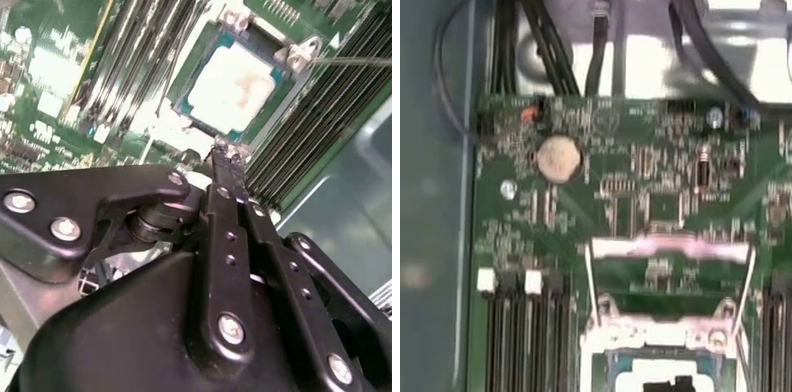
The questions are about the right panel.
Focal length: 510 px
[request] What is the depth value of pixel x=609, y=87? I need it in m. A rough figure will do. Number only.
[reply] 0.25
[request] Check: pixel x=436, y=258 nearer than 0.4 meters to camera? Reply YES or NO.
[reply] YES
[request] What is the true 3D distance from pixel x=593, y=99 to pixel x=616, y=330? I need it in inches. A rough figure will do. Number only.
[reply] 4
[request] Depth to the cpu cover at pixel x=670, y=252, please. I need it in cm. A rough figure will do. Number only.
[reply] 23
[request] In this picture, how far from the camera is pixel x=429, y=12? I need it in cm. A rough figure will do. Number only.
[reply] 20
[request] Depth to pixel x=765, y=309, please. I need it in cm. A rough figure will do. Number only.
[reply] 22
